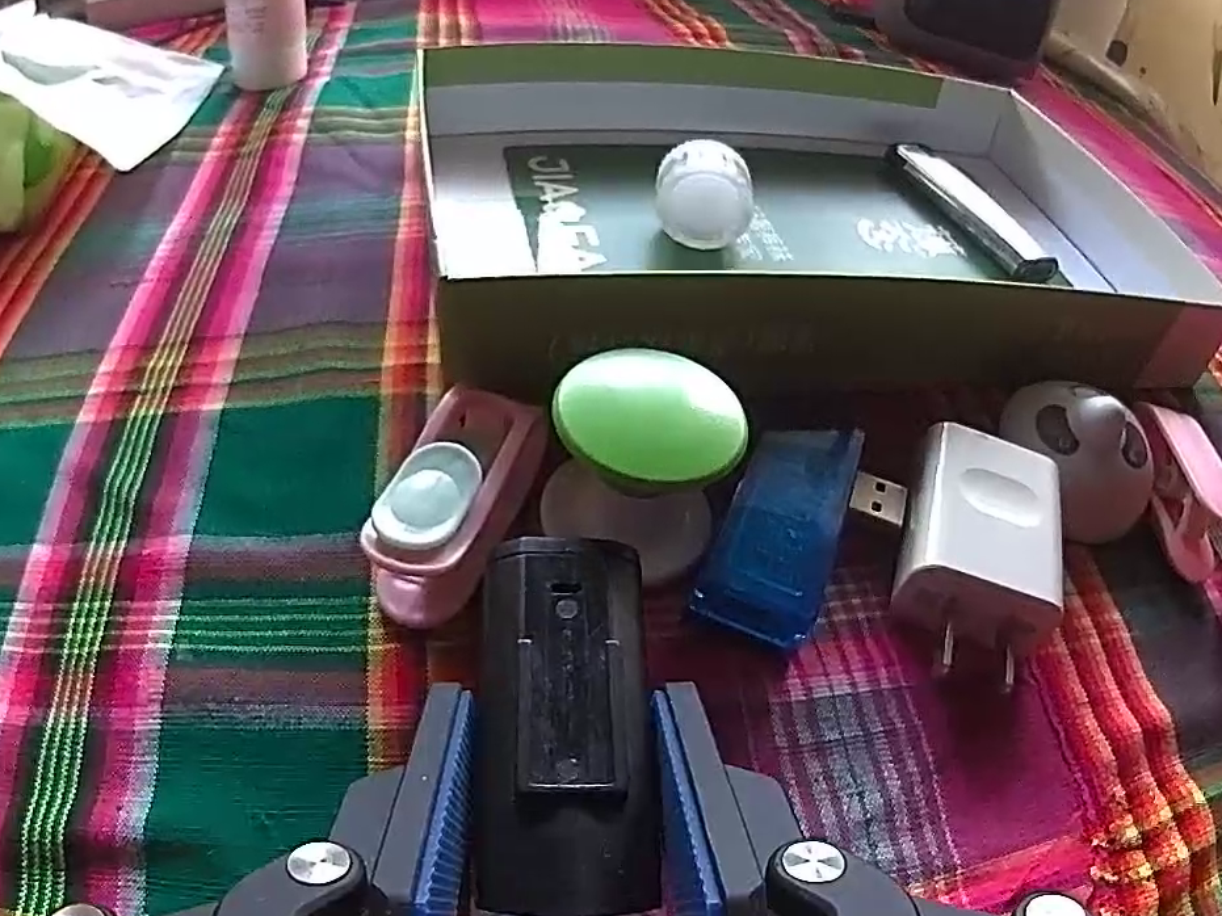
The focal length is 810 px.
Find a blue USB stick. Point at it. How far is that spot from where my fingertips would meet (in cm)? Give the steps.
Where the fingertips would meet: at (553, 711), depth ≈ 13.1 cm
Blue USB stick: at (781, 532), depth ≈ 14.0 cm
Ahead = object depth - fingertip depth = 14.0 - 13.1 = 0.9 cm
Right of the fingertips ≈ 4.1 cm
Down from the fingertips ≈ -2.9 cm
Total distance = √(ahead² + right² + down²) = √(0.9² + 4.1² + (-2.9)²) = 5.1 cm
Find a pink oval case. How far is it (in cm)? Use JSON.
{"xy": [448, 509], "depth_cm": 13.0}
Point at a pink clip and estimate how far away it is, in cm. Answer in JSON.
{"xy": [1192, 486], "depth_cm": 14.7}
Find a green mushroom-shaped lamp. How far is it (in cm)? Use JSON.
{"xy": [646, 424], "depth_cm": 13.3}
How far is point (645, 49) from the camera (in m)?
0.25
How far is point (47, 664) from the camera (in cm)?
12.9
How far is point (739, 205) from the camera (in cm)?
20.7
